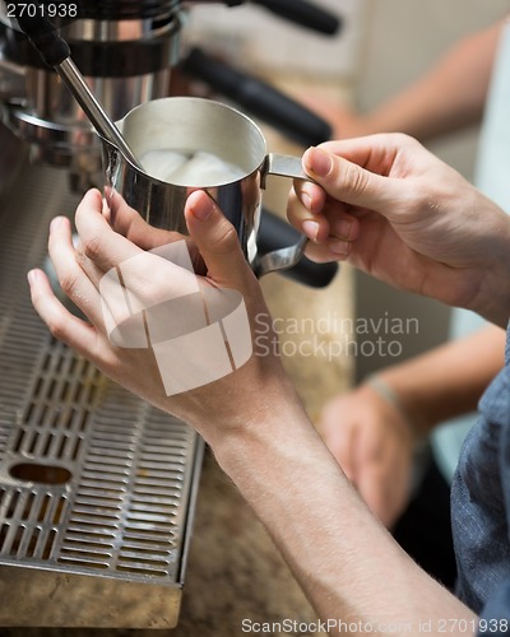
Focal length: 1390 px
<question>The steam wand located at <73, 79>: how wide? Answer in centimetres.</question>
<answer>1.0 cm</answer>
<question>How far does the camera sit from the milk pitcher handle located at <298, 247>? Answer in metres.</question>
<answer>0.848 m</answer>
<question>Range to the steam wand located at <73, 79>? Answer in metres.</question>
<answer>0.776 m</answer>
